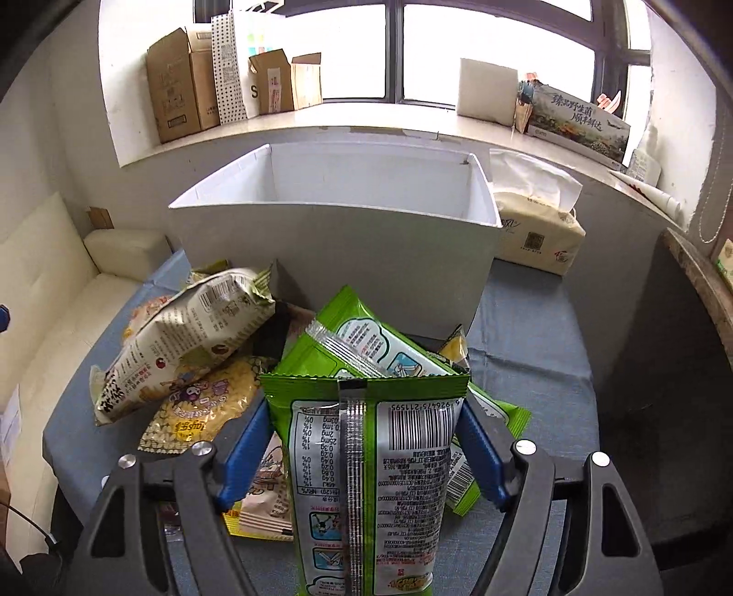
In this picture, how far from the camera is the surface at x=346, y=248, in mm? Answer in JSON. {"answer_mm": 201}
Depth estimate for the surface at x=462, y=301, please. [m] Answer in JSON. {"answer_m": 0.211}
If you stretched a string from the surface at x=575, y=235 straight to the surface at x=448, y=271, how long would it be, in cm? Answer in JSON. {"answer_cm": 22.6}
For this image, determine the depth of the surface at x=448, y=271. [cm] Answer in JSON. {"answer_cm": 19.4}
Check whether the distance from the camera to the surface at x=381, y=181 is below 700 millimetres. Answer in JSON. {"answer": true}
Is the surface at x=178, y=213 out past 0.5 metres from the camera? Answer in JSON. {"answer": false}
